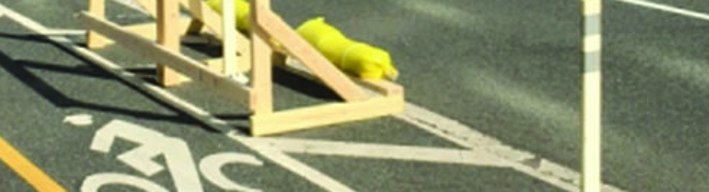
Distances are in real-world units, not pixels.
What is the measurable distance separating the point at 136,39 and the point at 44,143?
2.02 m

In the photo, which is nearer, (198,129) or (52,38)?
(198,129)

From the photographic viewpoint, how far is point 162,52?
39.2ft

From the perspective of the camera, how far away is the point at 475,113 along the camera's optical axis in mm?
11331

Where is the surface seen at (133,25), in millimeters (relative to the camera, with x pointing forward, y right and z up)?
(14207, -1643, 528)

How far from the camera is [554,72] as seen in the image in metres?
12.5

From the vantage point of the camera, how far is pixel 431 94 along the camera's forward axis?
39.1 feet

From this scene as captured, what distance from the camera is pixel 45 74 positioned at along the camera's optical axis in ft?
41.3

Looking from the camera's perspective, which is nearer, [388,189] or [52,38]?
[388,189]

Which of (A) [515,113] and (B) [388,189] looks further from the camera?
(A) [515,113]

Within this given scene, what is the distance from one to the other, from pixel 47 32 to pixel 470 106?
4096 millimetres

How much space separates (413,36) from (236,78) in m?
2.84

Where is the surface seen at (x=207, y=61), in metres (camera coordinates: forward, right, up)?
(12.90, -0.99, 0.23)

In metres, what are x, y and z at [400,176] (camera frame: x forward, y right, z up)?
(9.80, 0.23, -0.41)

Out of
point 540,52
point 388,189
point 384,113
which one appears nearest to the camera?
point 388,189

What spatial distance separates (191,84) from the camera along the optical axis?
40.3 feet

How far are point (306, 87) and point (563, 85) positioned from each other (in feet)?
5.31

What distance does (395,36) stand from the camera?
14.1 metres

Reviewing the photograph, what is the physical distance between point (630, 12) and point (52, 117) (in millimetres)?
5590

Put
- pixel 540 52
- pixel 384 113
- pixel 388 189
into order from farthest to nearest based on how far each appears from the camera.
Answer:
1. pixel 540 52
2. pixel 384 113
3. pixel 388 189

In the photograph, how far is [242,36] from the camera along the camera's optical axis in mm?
13028

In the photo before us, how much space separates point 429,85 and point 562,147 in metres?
1.91

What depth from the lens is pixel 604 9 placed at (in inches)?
601
